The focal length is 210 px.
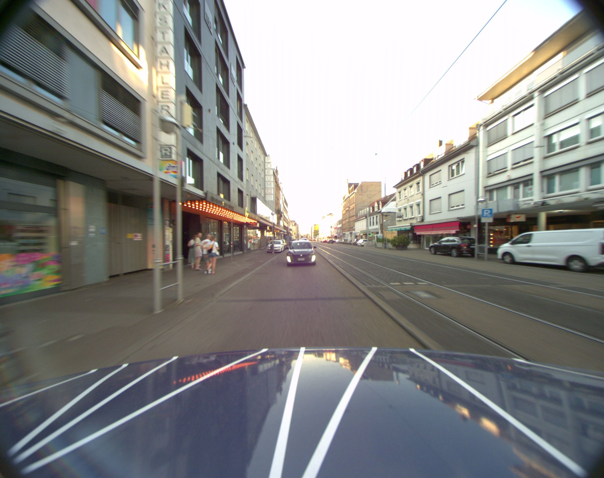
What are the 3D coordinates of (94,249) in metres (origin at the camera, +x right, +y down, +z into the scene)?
(-6.64, 0.24, 6.76)

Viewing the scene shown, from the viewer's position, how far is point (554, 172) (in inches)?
553

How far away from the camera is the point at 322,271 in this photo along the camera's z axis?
10.8 m

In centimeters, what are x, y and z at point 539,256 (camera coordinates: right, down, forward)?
(1224, 79, 1099)

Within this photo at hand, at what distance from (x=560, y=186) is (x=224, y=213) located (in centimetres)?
2252

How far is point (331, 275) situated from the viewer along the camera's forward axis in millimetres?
9412

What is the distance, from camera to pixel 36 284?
17.3 ft

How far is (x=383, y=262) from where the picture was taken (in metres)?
13.7

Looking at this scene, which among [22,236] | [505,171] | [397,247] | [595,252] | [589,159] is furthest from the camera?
[397,247]

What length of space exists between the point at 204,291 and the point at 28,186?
484 cm

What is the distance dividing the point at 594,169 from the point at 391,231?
25.7m

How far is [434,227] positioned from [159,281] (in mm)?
26197

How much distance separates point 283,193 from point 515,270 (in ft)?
220

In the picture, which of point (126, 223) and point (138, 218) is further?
point (138, 218)

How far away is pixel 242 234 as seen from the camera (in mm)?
23061

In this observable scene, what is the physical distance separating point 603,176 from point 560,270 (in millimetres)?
6607

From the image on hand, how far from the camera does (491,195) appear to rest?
19.3m

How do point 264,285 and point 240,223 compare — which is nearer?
point 264,285

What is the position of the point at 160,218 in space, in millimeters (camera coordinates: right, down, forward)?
(-6696, -1074, 9970)

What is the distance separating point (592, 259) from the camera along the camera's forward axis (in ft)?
29.5

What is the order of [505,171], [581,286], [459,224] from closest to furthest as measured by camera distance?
[581,286]
[505,171]
[459,224]

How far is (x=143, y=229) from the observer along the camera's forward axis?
388 inches

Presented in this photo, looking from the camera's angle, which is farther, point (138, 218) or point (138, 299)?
point (138, 218)
